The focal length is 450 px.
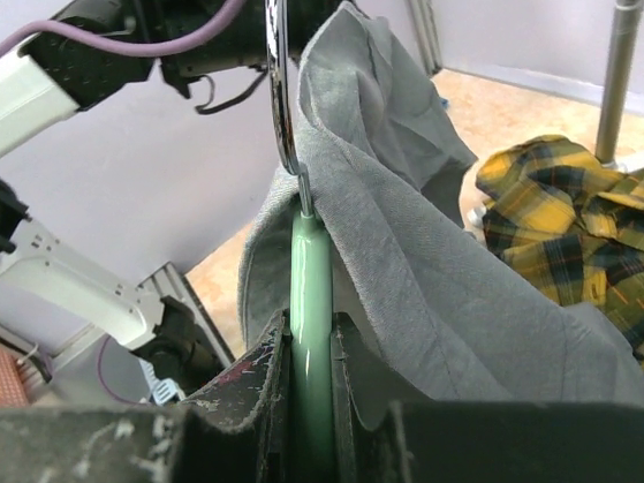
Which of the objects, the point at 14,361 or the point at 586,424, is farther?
the point at 14,361

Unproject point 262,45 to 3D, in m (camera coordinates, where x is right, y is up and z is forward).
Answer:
(-0.046, 0.150, 0.351)

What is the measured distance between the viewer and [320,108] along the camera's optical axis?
167 mm

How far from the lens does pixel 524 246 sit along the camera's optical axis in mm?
523

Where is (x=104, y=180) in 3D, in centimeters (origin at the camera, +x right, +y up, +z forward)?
(-37.7, 10.6, 78.7)

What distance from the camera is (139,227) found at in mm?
862

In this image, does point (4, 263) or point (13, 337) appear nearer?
point (4, 263)

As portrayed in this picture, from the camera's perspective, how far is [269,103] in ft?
2.89

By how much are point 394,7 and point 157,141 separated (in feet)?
1.84

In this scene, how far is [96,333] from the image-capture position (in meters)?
0.87

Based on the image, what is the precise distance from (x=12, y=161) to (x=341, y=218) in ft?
2.48

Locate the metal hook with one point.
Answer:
(280, 90)

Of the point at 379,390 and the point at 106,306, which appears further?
the point at 106,306

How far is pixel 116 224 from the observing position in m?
0.83

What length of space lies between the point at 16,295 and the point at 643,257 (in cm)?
93.6

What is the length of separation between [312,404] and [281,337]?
19 mm

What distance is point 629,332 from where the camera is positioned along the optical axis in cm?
43.0

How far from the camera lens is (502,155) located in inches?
26.74
